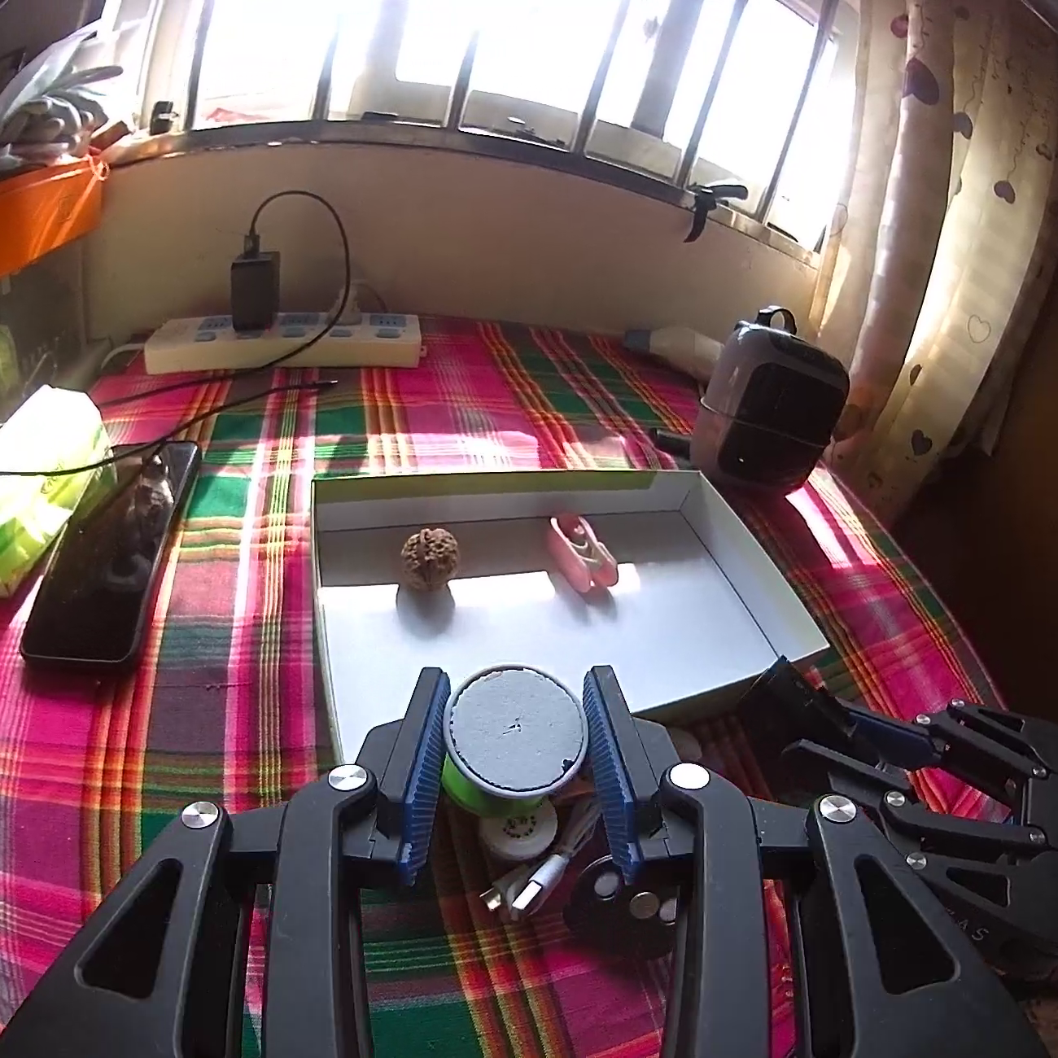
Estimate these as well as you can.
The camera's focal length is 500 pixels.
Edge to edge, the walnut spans 2.6 centimeters.
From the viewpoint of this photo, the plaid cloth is 12.6 centimeters away.
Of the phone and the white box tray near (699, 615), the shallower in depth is the phone.
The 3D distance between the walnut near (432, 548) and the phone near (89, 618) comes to 17.6 centimeters.
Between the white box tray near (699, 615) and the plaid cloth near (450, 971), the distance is 22.0 centimeters.
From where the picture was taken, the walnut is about 23.0 centimeters away.
